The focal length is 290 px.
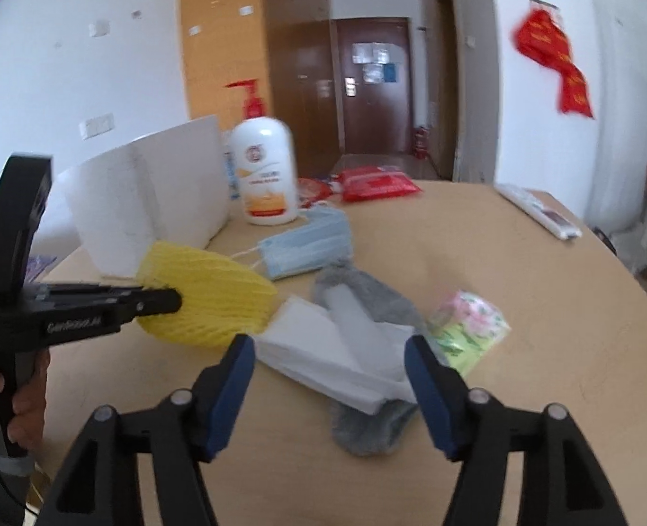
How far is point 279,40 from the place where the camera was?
4.814 feet

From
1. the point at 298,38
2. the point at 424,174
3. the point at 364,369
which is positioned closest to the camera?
the point at 364,369

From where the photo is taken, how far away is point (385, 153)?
388.2 cm

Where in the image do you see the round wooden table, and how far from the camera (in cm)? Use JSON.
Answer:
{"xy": [565, 368], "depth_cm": 15.2}

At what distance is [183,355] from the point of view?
210 millimetres

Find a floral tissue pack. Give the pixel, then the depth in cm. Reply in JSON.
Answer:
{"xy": [471, 326], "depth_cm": 17.6}

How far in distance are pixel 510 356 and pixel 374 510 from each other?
0.146m

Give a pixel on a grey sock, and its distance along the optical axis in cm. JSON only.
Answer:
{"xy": [366, 425], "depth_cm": 14.4}

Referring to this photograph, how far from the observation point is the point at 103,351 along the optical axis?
211 mm

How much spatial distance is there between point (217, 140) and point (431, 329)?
1.182 feet

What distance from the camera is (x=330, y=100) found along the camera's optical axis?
308.8 centimetres

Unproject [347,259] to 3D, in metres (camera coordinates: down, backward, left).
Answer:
(-0.004, -0.300, -0.025)

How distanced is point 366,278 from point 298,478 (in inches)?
6.54

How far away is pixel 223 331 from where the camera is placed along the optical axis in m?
0.197

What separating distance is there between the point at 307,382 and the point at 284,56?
205.3 cm

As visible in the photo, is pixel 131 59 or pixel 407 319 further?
pixel 131 59

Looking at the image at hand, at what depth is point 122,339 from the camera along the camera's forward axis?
0.740 feet

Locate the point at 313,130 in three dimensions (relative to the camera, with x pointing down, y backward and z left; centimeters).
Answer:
(-119.4, -242.2, 9.5)

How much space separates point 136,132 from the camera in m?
1.181

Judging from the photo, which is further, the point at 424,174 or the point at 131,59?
the point at 424,174

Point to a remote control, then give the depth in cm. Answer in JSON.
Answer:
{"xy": [542, 212], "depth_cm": 33.3}
